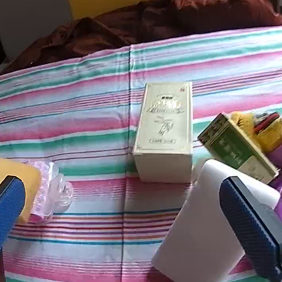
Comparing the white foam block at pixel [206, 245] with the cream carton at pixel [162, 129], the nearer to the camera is the white foam block.
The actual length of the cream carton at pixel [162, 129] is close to 10.6 cm.
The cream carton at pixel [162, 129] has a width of 5.1 cm.
